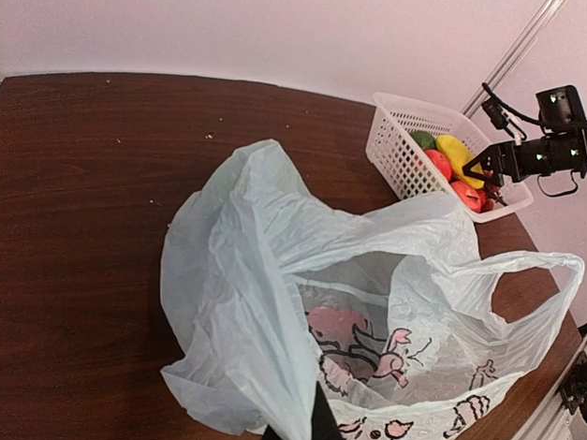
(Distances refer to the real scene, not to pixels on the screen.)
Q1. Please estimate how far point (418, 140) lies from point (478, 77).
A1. Close to 46.1 cm.

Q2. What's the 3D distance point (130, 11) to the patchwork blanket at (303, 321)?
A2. I don't see a patchwork blanket.

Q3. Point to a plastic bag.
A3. (367, 305)

